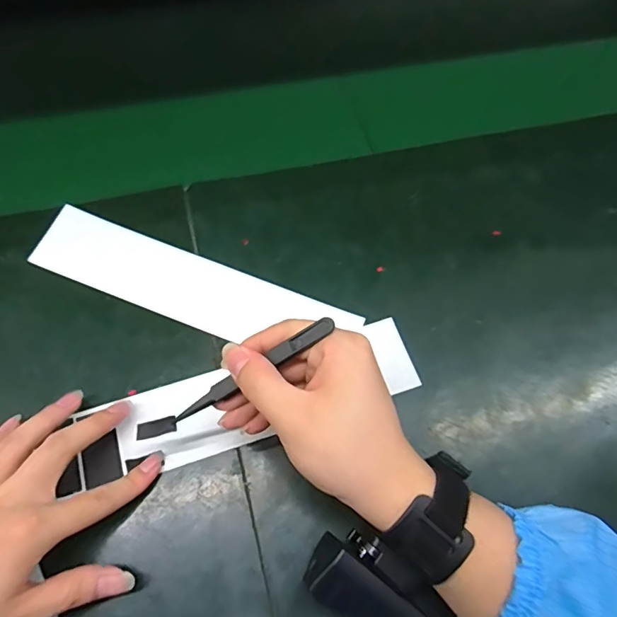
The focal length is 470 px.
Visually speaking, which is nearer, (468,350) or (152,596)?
(152,596)

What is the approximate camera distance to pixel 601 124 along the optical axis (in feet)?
1.52

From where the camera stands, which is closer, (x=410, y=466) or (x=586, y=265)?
(x=410, y=466)

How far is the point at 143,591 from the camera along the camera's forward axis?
279 mm

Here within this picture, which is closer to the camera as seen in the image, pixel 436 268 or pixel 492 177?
pixel 436 268

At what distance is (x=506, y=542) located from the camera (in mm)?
237

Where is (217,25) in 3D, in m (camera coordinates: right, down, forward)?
(-0.112, -0.348, 0.572)

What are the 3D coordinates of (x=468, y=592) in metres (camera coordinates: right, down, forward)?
(0.081, 0.143, 0.235)

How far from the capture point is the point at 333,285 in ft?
1.24

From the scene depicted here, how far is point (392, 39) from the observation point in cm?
59.7

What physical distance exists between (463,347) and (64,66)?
537 millimetres

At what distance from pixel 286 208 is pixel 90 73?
1.046 feet

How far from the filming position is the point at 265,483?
30.8 centimetres

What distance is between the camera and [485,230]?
0.40 metres

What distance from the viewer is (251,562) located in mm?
288

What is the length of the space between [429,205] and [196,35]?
37.2 centimetres

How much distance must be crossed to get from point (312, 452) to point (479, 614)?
4.61 inches

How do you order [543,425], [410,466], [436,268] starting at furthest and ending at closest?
[436,268] → [543,425] → [410,466]

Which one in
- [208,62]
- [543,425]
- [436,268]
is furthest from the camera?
[208,62]

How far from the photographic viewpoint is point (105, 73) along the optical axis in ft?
1.75

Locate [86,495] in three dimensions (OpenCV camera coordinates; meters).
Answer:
(-0.130, 0.110, 0.273)

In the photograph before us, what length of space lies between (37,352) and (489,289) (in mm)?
351

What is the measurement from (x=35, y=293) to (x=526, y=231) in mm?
411
